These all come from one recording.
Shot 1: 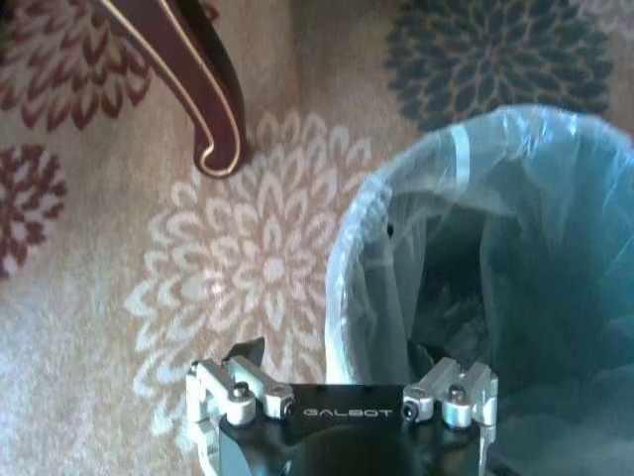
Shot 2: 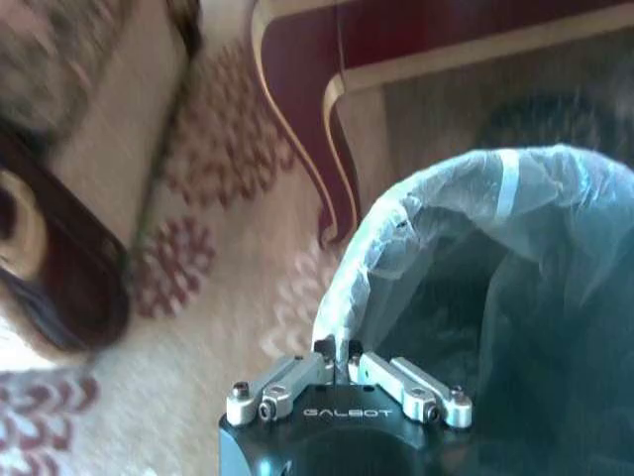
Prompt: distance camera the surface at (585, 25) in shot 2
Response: 39.2 cm

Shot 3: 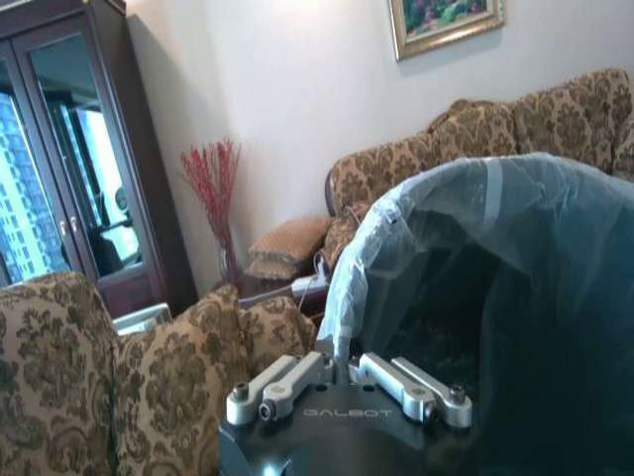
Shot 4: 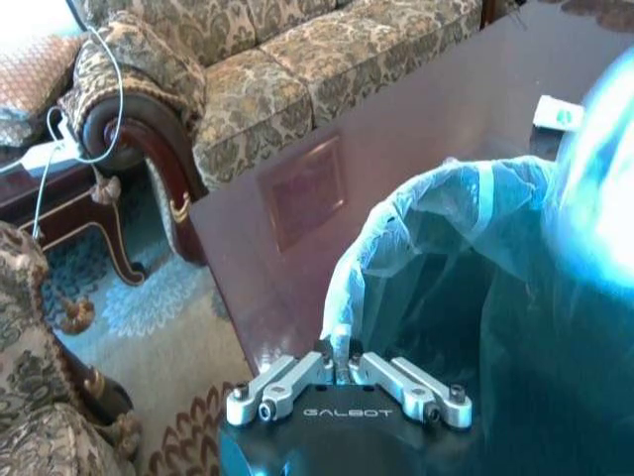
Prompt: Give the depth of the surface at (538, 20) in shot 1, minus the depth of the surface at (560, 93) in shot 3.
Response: -156.7 cm

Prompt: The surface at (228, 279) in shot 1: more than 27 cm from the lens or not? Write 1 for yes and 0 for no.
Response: 1

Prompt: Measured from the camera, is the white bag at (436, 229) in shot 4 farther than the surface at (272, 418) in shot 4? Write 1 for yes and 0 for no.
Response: 1

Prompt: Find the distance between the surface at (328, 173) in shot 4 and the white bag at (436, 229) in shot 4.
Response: 71.4 cm

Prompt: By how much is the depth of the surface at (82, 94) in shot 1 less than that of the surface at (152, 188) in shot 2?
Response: 16.9 cm

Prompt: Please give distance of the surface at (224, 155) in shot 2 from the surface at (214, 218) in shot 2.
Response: 16.3 cm

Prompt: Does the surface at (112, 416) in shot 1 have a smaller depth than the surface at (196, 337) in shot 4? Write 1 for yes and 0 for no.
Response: 1

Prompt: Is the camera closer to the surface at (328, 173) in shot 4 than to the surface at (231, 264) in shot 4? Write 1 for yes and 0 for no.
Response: 0

